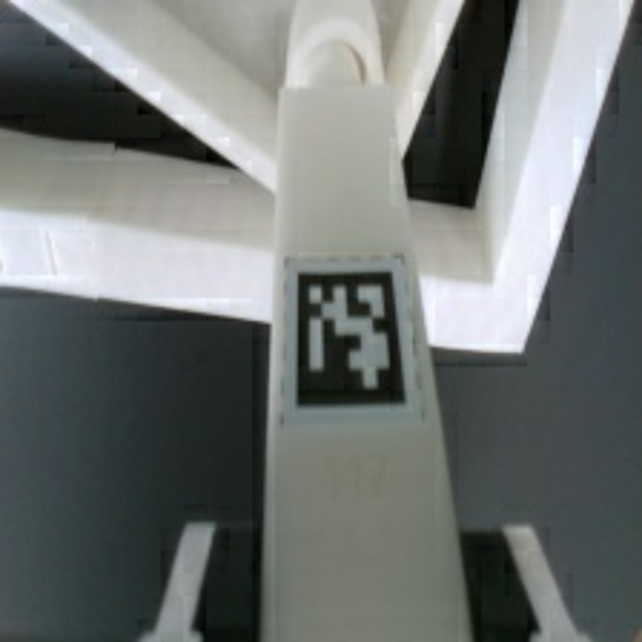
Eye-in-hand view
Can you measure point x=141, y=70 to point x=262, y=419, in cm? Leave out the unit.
12.8
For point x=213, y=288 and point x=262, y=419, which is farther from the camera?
point x=262, y=419
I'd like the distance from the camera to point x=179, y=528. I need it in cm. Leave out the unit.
28.3
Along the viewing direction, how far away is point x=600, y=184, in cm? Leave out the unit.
19.4
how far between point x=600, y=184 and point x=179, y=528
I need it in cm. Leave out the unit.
25.0
